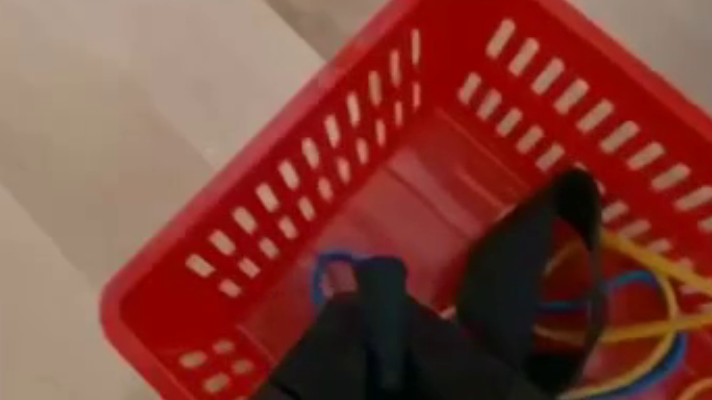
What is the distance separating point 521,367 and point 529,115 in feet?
0.20

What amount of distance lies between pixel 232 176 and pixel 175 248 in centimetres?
1.8

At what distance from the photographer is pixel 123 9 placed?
7.99 inches

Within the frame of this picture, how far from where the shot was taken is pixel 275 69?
0.657 ft

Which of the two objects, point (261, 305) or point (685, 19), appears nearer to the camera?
point (261, 305)

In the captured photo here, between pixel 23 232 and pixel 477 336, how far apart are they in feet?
0.42

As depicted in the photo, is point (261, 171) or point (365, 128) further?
point (365, 128)

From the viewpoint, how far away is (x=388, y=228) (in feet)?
0.62

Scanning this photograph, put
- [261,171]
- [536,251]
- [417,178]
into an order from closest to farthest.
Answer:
[261,171]
[536,251]
[417,178]

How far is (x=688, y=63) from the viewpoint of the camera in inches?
8.10

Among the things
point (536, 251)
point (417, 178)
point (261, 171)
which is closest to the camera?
point (261, 171)

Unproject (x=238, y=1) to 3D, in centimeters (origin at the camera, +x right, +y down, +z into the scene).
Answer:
(-3.6, -6.0, 20.5)

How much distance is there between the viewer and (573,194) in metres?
0.17

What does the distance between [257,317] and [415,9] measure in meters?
0.09

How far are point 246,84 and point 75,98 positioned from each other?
0.05 m

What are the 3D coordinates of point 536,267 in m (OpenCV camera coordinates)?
(0.042, 0.016, 0.161)

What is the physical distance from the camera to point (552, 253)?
0.575 ft

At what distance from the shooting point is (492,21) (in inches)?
6.19

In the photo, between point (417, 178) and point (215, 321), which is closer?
point (215, 321)

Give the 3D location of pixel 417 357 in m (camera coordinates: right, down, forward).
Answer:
(0.007, 0.019, 0.083)

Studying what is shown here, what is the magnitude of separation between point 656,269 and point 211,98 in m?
0.13

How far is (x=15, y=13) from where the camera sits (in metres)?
0.20

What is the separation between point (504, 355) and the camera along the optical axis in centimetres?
15.7
